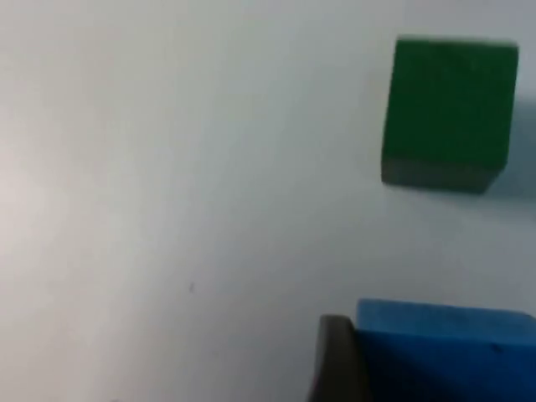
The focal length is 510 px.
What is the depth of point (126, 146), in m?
0.294
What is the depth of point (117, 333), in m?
0.278
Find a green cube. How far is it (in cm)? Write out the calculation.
Pixel: (453, 87)
Edges: (441, 188), (456, 40)
Apparent size = √((456 − 441)² + (188 − 40)²) = 149 px
Physical size ≈ 6.7 cm
Distance = focal length × physical size / apparent size = 510 × 6.7 / 149 = 22.9 cm
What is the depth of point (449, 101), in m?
0.209
